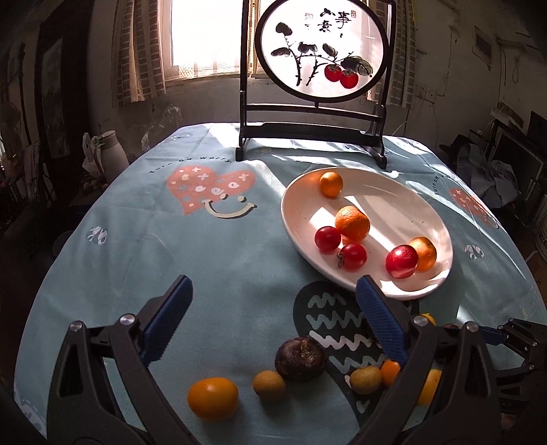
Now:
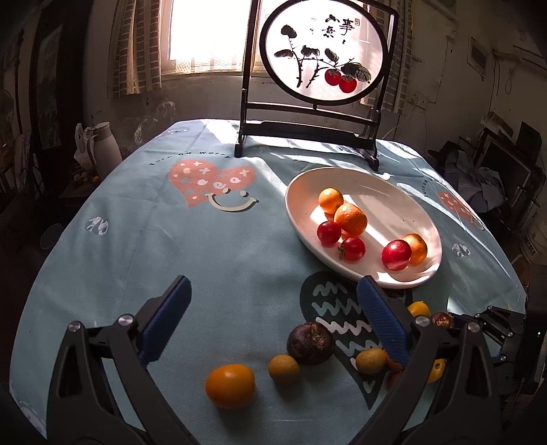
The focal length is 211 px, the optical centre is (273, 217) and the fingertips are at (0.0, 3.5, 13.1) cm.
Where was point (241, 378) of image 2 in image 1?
[222, 392]
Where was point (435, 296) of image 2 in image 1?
[443, 306]
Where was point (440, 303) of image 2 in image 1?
[449, 313]
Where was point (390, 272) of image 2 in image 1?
[395, 281]
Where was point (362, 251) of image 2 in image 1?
[364, 258]
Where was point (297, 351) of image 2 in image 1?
[283, 368]
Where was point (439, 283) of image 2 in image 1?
[449, 291]
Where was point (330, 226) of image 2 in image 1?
[328, 232]
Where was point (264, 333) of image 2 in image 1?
[253, 347]
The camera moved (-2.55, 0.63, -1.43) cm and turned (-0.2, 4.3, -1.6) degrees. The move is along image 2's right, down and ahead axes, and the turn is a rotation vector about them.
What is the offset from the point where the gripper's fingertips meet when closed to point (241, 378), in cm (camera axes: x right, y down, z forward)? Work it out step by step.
Same point in image 1: (222, 392)
Lens distortion: too large to triangulate
Depth ≈ 11.7 cm
Right of the camera ≈ -2.3 cm
Down from the camera ≈ 11.6 cm
From the fingertips = (right, down, depth) − fingertips = (-2.3, 11.6, 11.7) − (0.0, 3.5, 13.1) = (-2.3, 8.1, -1.4) cm
Between the fingers? no
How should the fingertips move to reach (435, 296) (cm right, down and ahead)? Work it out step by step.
Same point in image 1: (443, 306)
Lens distortion: too large to triangulate
Depth ≈ 20.9 cm
Right of the camera ≈ 22.1 cm
Down from the camera ≈ 10.9 cm
From the fingertips = (right, down, depth) − fingertips = (22.1, 10.9, 20.9) − (0.0, 3.5, 13.1) = (22.1, 7.4, 7.8) cm
Between the fingers? no
